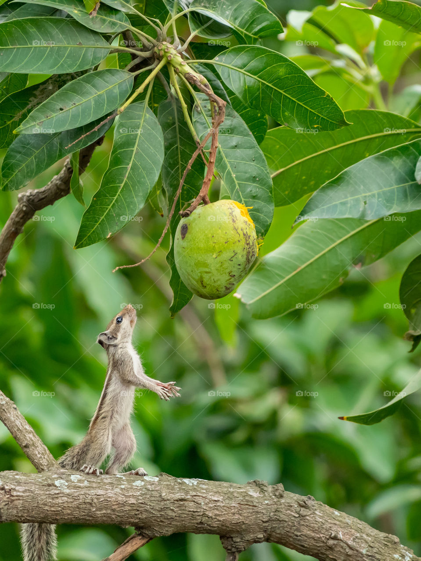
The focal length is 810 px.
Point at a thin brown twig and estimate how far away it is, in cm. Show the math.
Location: (210, 163)
Endpoints: (138, 266), (218, 97)
Apparent size = sqrt((218 - 138)^2 + (266 - 97)^2) = 187 px
Physical size: about 14.7 cm
Depth = focal length * physical size / apparent size = 810 * 14.7 / 187 = 63.7 cm
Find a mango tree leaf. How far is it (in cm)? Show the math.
Location: (171, 182)
Endpoints: (176, 100), (180, 309)
Apparent size = sqrt((180 - 176)^2 + (309 - 100)^2) = 209 px
Physical size: about 20.3 cm
Depth = focal length * physical size / apparent size = 810 * 20.3 / 209 = 78.7 cm
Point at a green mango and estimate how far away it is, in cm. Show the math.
Location: (215, 248)
Endpoints: (198, 295), (231, 200)
Apparent size = sqrt((231 - 198)^2 + (295 - 200)^2) = 101 px
Physical size: about 7.9 cm
Depth = focal length * physical size / apparent size = 810 * 7.9 / 101 = 63.4 cm
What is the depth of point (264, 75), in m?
0.730
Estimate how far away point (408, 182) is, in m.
0.821
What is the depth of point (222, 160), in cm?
72.4
